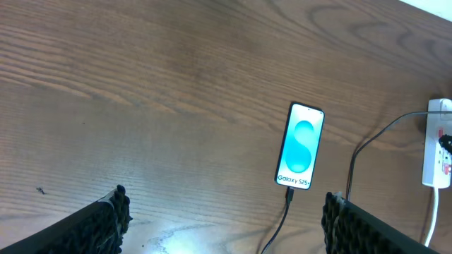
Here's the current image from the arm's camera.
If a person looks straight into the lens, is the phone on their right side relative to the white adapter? Yes.
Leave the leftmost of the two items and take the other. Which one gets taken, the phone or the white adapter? The white adapter.
